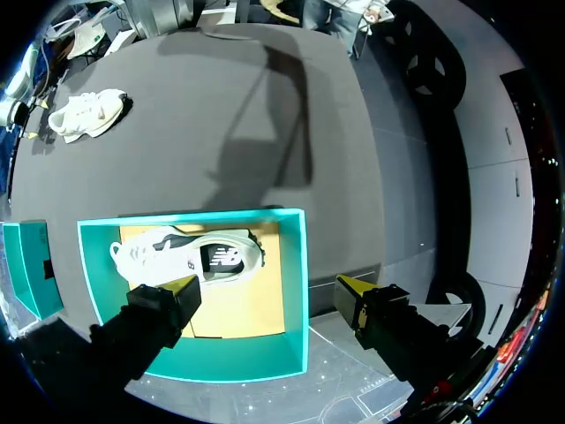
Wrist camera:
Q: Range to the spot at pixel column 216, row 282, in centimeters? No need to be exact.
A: 26
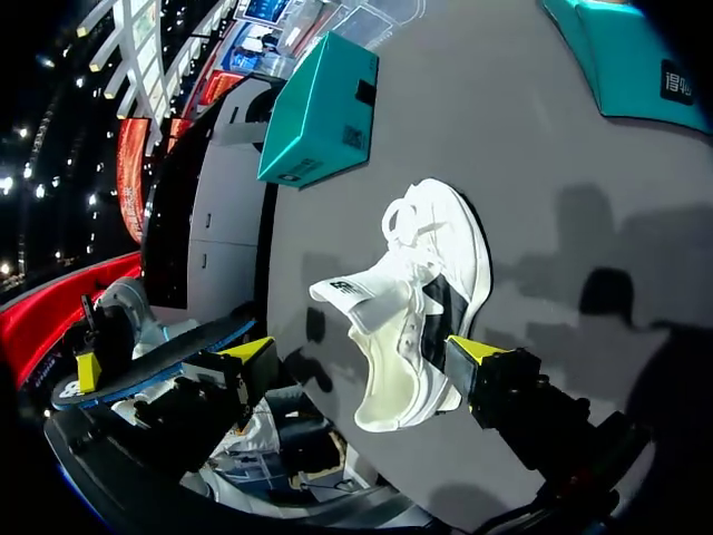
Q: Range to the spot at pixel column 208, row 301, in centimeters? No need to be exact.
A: 218
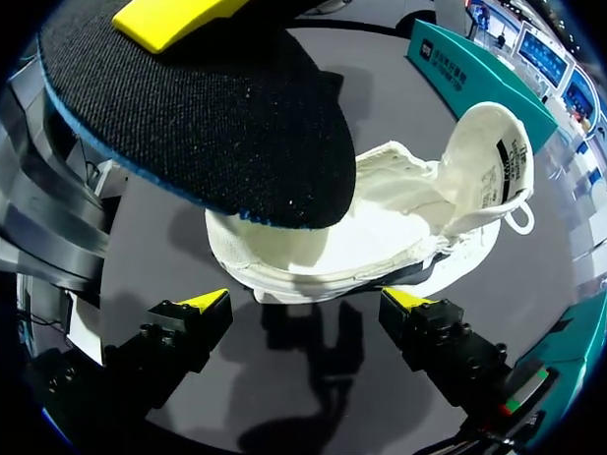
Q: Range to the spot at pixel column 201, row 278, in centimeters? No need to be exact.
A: 20
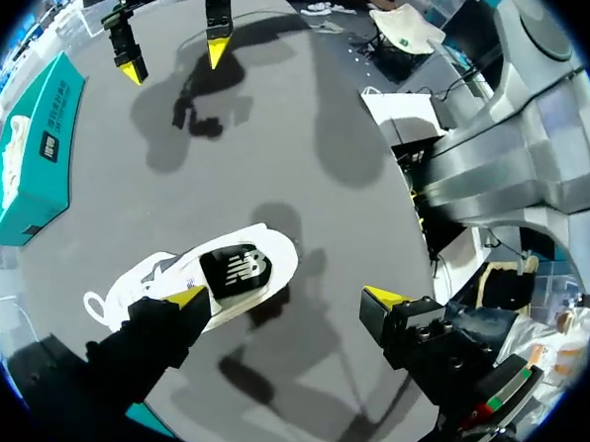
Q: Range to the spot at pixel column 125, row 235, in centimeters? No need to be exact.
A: 24
